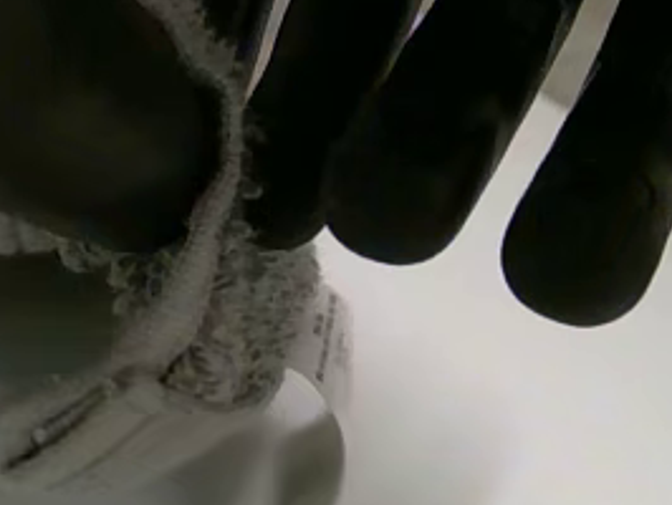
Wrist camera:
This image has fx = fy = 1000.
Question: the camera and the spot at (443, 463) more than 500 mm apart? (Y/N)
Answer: N

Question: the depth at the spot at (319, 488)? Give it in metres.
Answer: 0.196 m or so.

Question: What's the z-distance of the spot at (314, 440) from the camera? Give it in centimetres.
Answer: Roughly 20.8 cm from the viewpoint.

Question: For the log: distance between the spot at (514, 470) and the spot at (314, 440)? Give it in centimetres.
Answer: About 5.7 cm apart.

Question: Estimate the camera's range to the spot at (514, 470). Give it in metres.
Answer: Its depth is about 0.238 m.

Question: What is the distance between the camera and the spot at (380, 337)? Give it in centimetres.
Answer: Somewhere near 26.0 cm.

